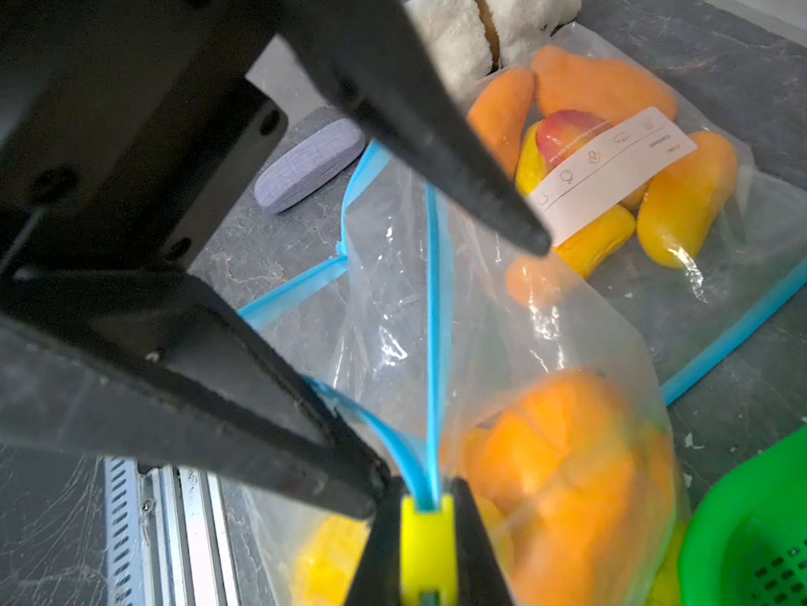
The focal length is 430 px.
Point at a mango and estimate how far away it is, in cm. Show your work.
Pixel: (693, 186)
Opposite edges: (653, 259), (719, 134)
Size in pixels = sqrt((719 - 653)^2 + (259 - 134)^2) = 141 px
True size ≈ 11.0 cm
Depth = focal length * true size / size in pixels = 430 * 11.0 / 141 = 33.5 cm
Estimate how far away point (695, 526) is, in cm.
21.7
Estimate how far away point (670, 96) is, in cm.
39.1
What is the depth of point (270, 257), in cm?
54.1
